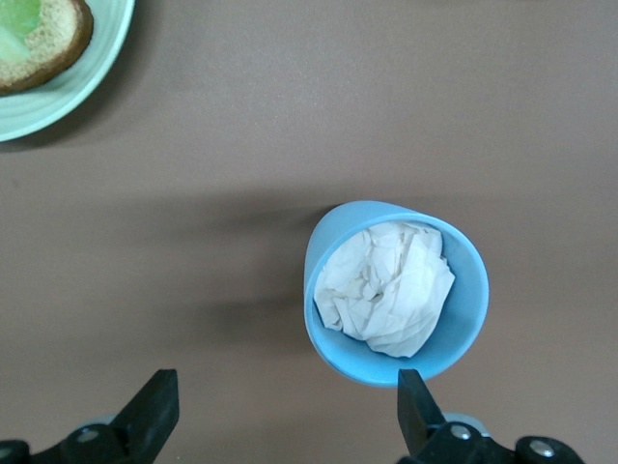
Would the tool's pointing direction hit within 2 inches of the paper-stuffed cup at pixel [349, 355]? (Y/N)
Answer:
Y.
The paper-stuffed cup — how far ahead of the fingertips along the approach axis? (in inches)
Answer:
Approximately 0.6 inches.
